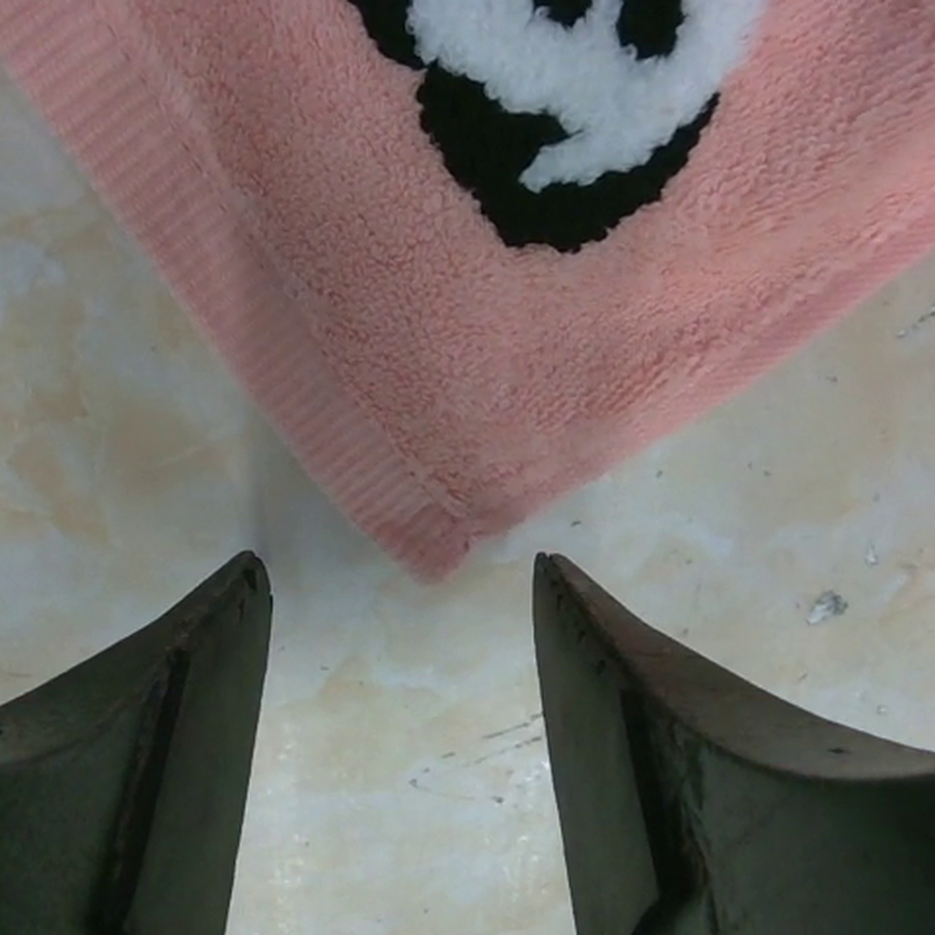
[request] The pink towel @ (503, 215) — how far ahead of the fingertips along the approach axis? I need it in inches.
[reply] 1.2
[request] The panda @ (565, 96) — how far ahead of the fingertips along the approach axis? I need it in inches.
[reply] 1.4
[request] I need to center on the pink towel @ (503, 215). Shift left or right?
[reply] right
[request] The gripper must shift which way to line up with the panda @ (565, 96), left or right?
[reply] right
